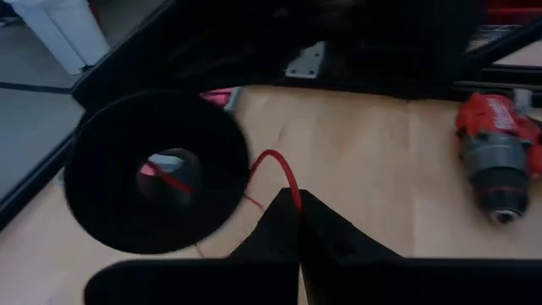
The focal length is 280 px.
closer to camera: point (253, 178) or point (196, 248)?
point (196, 248)
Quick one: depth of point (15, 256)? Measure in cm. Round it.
31
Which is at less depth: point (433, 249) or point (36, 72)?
point (433, 249)
